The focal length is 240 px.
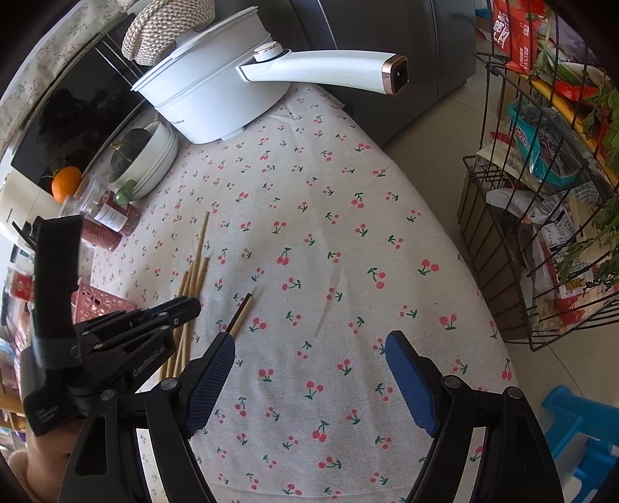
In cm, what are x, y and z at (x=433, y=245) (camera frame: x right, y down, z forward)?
(9.9, -2.2, 17.4)

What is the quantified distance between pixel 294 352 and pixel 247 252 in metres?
0.112

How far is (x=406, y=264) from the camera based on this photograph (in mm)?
176

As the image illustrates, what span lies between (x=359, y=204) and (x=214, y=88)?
254mm

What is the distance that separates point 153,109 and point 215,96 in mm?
369

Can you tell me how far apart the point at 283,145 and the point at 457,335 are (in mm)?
285

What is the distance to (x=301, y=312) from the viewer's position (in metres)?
0.195

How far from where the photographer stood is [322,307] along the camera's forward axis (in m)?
0.190

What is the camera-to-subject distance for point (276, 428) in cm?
16.5

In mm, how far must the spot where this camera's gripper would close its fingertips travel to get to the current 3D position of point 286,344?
68

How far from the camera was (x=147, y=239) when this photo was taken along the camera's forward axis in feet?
1.027

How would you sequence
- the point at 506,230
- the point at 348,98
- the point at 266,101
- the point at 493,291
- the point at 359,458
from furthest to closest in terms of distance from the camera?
the point at 348,98 > the point at 493,291 > the point at 266,101 > the point at 506,230 > the point at 359,458

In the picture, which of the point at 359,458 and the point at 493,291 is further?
the point at 493,291

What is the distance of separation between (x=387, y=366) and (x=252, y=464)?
0.490ft

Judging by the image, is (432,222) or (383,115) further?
(383,115)

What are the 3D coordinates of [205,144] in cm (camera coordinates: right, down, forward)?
(-18.8, -22.7, 34.8)

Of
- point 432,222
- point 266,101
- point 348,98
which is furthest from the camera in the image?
point 348,98

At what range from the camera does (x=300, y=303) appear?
0.650 ft

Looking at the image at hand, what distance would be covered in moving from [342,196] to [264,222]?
0.085 metres

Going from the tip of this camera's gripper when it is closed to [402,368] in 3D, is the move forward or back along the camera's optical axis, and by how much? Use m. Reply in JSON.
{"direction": "back", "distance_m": 0.038}

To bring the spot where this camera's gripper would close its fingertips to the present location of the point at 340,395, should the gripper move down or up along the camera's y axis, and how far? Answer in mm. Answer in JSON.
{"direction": "down", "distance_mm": 55}

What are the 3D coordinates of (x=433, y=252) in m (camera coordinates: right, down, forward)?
(0.097, -0.015, 0.172)

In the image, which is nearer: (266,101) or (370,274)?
(370,274)

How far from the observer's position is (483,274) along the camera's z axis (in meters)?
0.350

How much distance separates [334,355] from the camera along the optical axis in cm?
17.3

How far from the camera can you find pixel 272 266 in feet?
0.722

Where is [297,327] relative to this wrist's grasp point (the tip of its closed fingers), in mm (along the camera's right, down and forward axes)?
(-13, 9, 62)
